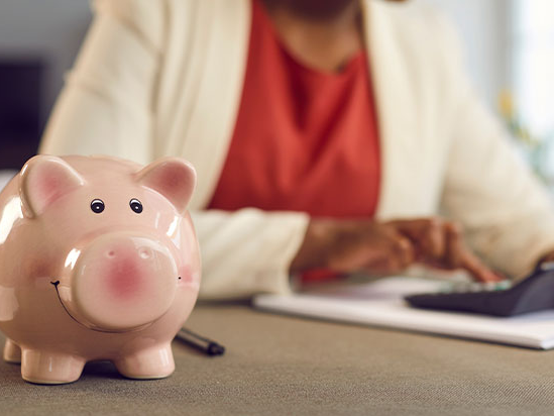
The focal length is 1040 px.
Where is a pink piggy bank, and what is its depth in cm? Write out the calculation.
Location: (92, 266)
Edges: (33, 381), (156, 161)
Size in pixels = √((156 − 33)² + (381 − 161)²) = 252 px
Actual size ≈ 13.1 cm
Depth = focal length × actual size / size in pixels = 1040 × 13.1 / 252 = 54.1 cm
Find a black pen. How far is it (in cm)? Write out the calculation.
Location: (200, 342)
Edges: (178, 333), (223, 352)
Size in pixels = √((223 − 178)² + (352 − 333)²) = 49 px
Actual size ≈ 3.1 cm
Depth = focal length × actual size / size in pixels = 1040 × 3.1 / 49 = 65.8 cm
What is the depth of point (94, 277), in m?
0.515
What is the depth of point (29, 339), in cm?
55.0
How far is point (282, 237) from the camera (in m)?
0.903
